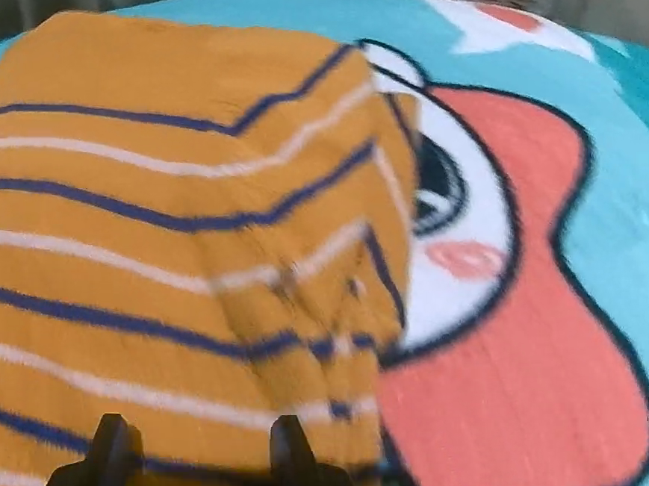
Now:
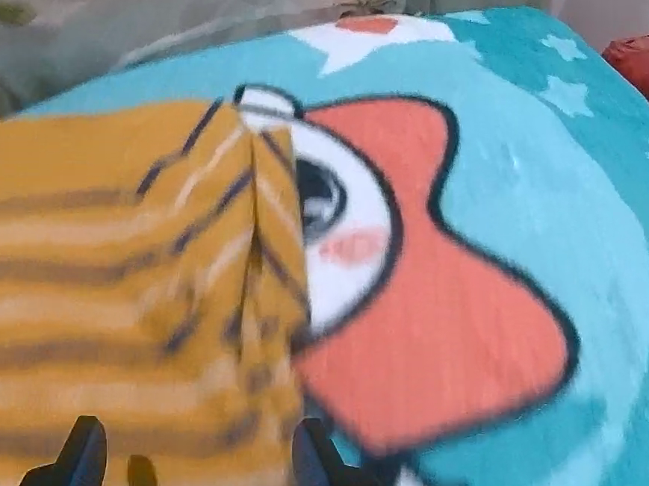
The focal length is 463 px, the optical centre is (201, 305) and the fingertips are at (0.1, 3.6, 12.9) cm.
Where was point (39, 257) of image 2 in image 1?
[98, 184]
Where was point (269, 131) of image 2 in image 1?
[396, 96]
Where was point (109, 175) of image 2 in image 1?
[201, 101]
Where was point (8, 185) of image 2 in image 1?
[74, 81]
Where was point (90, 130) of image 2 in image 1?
[188, 42]
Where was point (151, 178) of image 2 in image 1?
[255, 116]
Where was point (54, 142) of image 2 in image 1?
[141, 46]
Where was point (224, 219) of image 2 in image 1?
[339, 186]
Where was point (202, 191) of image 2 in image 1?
[315, 146]
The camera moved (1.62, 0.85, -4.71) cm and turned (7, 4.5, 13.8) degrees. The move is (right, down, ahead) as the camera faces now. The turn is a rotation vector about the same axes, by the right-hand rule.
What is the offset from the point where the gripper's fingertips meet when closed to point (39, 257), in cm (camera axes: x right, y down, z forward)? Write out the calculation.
Match in image 1: (98, 184)
Lens distortion: too large to triangulate
Estimated depth ≈ 21.1 cm
Right of the camera ≈ -7.7 cm
Down from the camera ≈ -2.3 cm
From the fingertips = (right, down, depth) − fingertips = (-7.7, -2.3, 21.1) − (0.1, 3.6, 12.9) = (-7.8, -5.9, 8.2) cm
Would closing now pinch that exact spot? no
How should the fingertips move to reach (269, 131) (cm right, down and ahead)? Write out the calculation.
Match in image 1: (396, 96)
Lens distortion: too large to triangulate
Estimated depth ≈ 27.6 cm
Right of the camera ≈ 4.3 cm
Down from the camera ≈ -11.1 cm
From the fingertips = (right, down, depth) − fingertips = (4.3, -11.1, 27.6) − (0.1, 3.6, 12.9) = (4.2, -14.7, 14.7) cm
Would closing now pinch that exact spot? no
